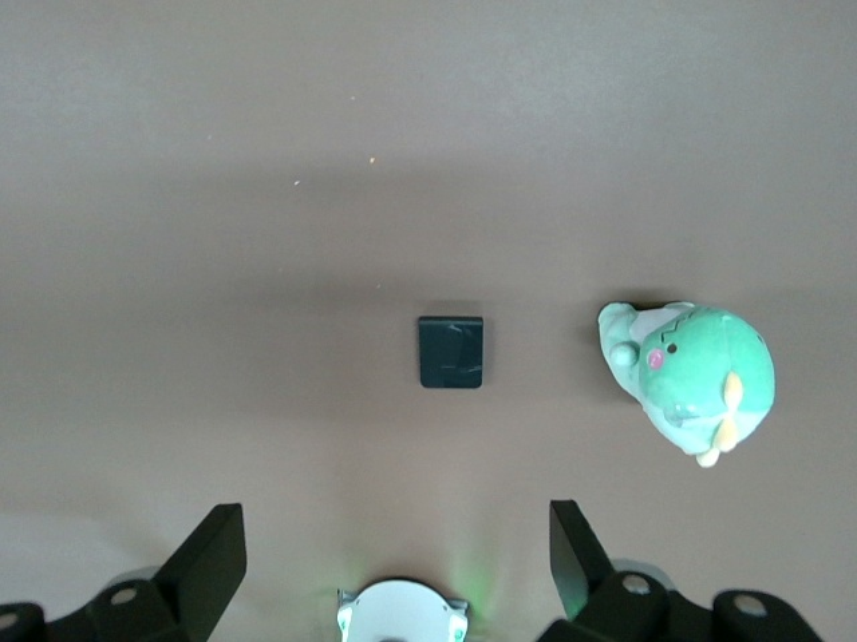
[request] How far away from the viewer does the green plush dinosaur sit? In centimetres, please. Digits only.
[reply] 40.1
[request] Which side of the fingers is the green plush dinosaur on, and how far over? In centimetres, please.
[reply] right by 22.0
